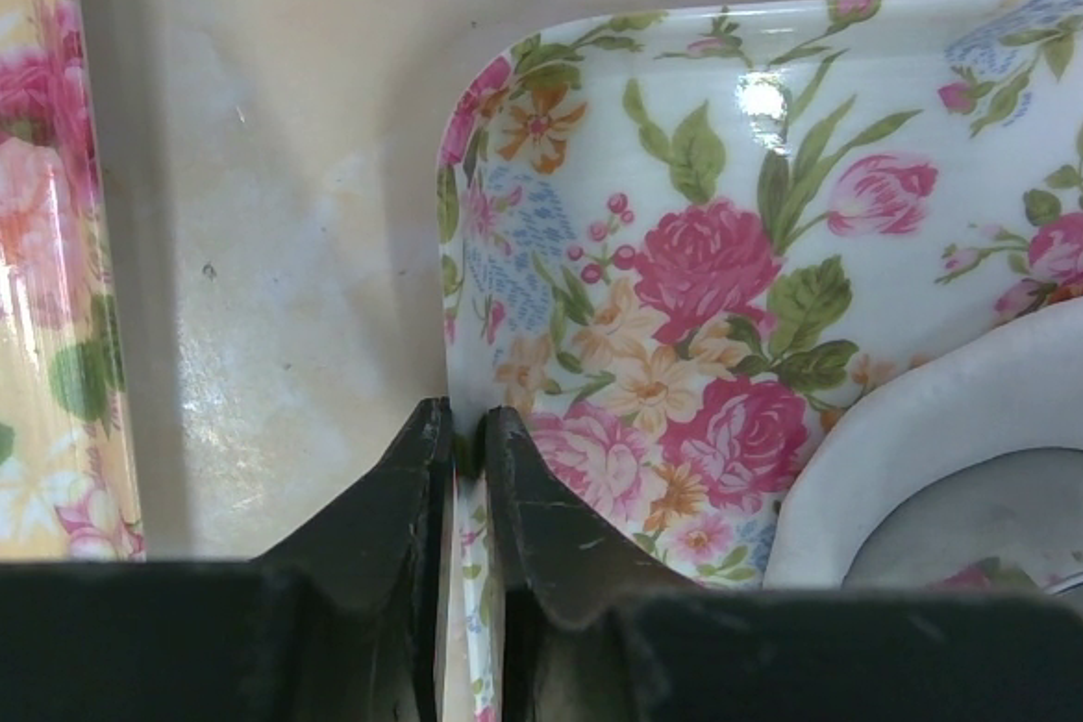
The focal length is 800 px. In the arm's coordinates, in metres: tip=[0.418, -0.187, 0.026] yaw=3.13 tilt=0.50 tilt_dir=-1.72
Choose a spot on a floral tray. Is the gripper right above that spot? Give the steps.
Floral tray: at (771, 193)
Spot straight below the gripper: (464, 427)
Error right in the image ≈ 0.053 m
Error up in the image ≈ 0.044 m
Image right, in the arm's axes = (cos(yaw), sin(yaw)) = (cos(3.13), sin(3.13)) = (-1.000, 0.012)
Image up, in the arm's axes = (-sin(yaw), cos(yaw)) = (-0.012, -1.000)
Move = error right · image right + error up · image up = 0.053 · (-1.000, 0.012) + 0.044 · (-0.012, -1.000) = (-0.054, -0.043) m
New position = tip + move = (0.418, -0.187) + (-0.054, -0.043) = (0.364, -0.230) m
Length of the move = √((-0.054)² + (-0.043)²) = 0.069 m
Lined up (within 0.02 m)? 0.069 ≥ 0.02, so no
